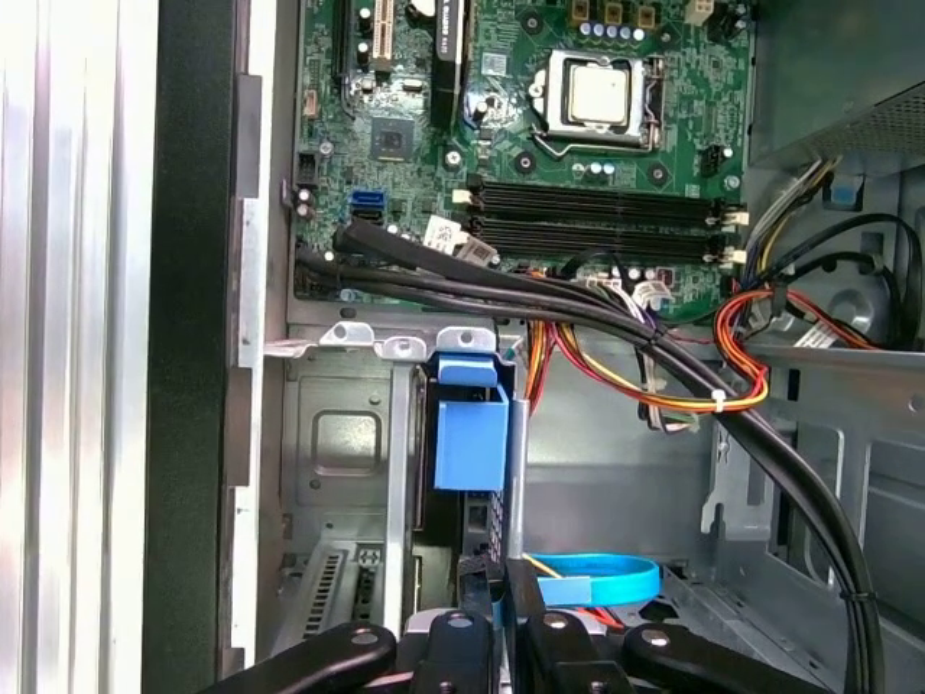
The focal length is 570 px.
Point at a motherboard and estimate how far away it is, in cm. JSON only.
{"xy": [518, 136], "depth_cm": 30.6}
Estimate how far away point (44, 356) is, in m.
0.301
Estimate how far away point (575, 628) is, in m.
0.103
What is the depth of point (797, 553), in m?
0.328
